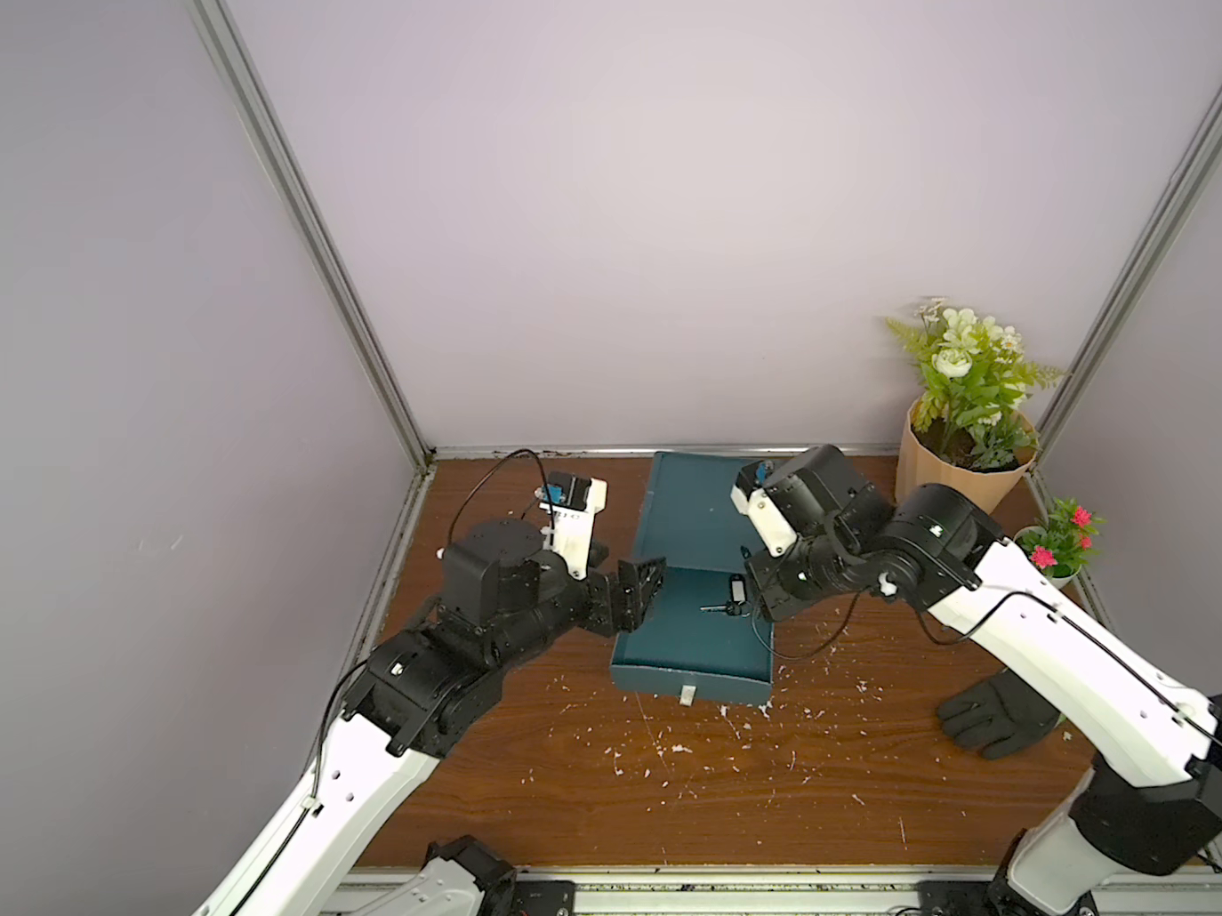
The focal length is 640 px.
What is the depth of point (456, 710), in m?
0.445
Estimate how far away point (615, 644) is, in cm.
75.0
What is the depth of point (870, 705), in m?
0.918
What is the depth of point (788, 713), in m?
0.909
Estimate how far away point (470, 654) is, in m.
0.485
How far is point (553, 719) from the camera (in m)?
0.911
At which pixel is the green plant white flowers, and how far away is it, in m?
(976, 373), 0.915 m
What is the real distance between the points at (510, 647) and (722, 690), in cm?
29.1
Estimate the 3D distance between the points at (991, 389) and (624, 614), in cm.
64.0
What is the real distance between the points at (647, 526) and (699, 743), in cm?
30.8
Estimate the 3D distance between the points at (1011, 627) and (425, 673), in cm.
40.4
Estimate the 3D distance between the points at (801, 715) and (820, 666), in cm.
8.4
